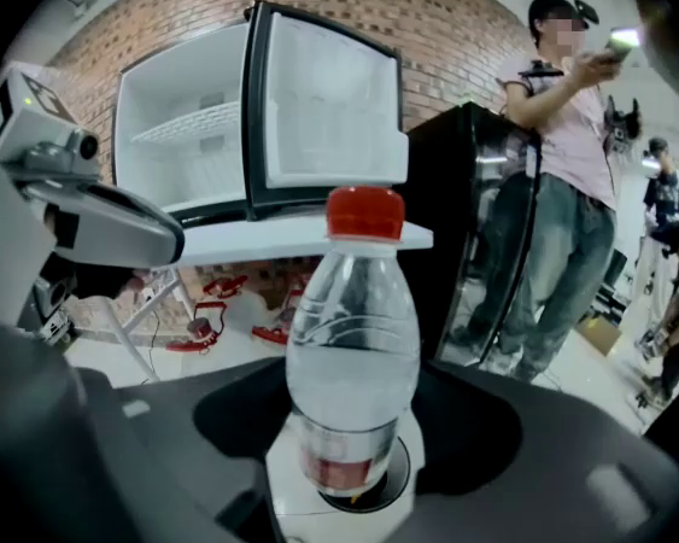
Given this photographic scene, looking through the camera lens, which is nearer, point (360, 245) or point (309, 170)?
point (360, 245)

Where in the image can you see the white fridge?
(264,103)

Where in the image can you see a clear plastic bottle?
(355, 345)

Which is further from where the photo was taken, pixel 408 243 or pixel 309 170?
pixel 309 170

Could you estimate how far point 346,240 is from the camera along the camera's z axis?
0.066 meters

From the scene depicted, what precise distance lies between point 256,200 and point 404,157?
36.2 centimetres

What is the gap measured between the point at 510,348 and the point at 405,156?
3.047 feet

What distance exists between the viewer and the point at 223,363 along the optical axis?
0.397 meters

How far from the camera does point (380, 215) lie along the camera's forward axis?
62 mm

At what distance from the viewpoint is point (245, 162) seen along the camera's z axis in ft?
0.881

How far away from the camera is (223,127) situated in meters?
0.415

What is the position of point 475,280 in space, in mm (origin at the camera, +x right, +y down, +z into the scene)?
(436, 28, 496)

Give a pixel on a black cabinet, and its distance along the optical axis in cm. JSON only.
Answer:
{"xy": [474, 212], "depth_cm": 39.8}

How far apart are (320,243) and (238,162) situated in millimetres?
501

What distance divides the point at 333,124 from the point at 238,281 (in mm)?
551

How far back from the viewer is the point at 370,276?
2.47 inches

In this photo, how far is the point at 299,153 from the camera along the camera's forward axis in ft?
1.037

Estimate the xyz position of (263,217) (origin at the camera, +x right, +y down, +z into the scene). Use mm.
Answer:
(-150, -106, 341)

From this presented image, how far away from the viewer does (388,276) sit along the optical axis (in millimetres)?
63

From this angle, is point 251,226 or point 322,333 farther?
point 251,226
